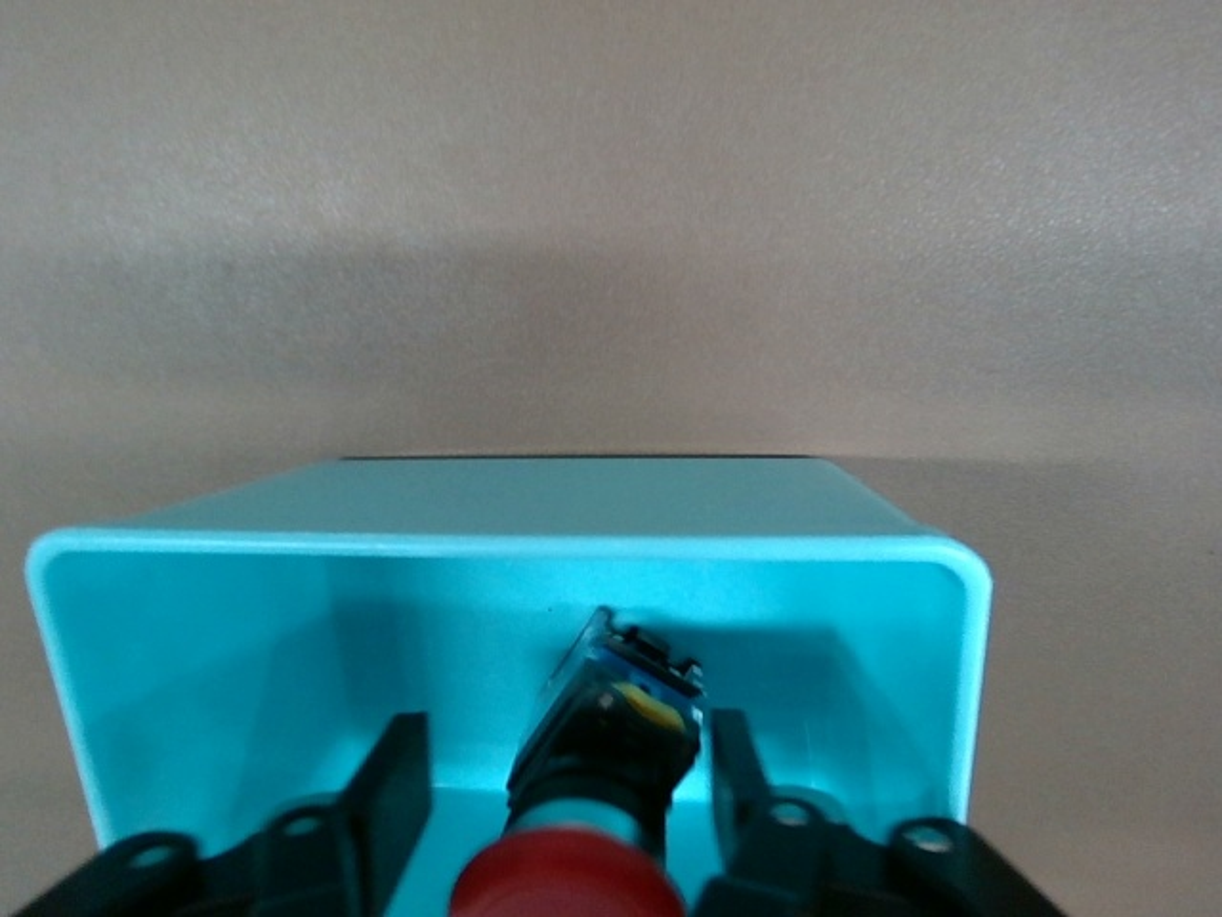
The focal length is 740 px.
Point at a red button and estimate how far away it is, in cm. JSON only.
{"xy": [545, 870], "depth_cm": 10.7}
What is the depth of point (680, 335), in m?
0.162
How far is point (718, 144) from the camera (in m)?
0.152
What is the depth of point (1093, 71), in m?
0.141
